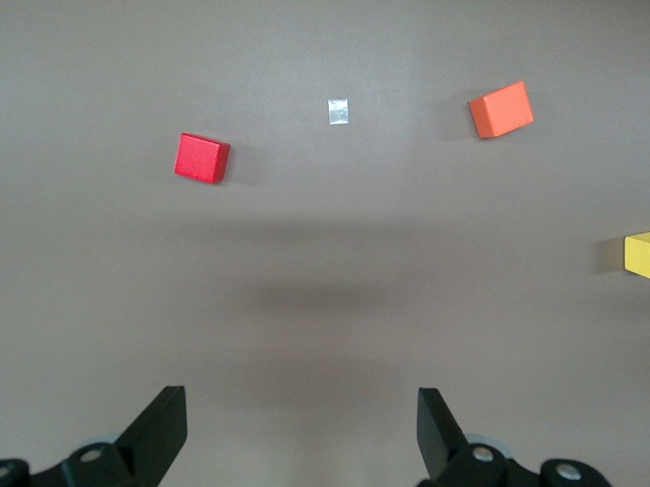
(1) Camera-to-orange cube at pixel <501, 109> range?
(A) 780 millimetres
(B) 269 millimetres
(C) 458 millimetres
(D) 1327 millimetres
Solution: (C)
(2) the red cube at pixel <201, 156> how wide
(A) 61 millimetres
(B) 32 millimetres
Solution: (A)
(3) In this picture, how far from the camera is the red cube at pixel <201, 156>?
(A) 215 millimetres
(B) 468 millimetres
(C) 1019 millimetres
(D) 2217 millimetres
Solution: (B)
